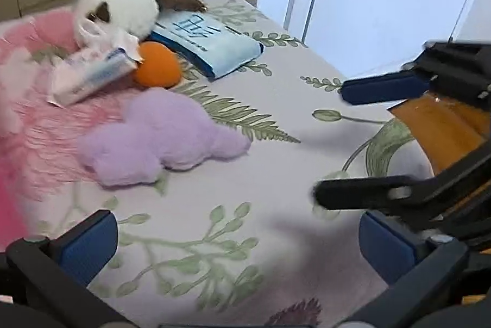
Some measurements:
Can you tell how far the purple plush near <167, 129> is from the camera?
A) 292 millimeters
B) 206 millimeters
A
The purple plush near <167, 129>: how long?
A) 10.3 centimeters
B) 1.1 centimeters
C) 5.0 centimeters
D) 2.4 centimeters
A
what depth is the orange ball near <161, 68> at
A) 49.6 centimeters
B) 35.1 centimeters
B
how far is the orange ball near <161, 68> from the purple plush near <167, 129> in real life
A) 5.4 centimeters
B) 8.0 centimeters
B
